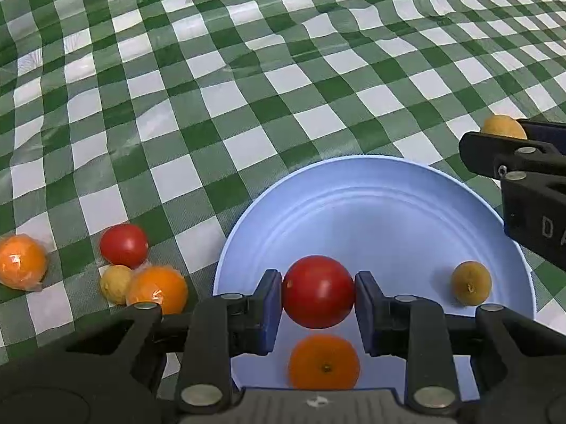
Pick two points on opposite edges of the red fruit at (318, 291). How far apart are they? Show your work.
Real size ~ 2.9 cm
Edge pixels: (318, 255), (318, 328)
Apparent size = 328 - 255 = 73 px
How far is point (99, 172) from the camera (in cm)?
27.6
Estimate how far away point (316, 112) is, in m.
0.328
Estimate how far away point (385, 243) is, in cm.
26.5
